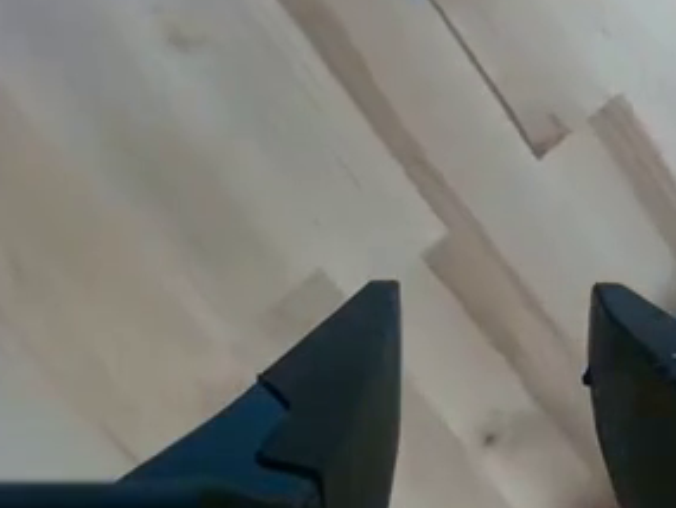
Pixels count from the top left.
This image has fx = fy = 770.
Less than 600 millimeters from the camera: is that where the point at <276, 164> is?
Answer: Yep.
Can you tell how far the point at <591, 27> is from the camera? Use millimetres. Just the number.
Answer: 276
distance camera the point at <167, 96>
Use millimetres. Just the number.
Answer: 257
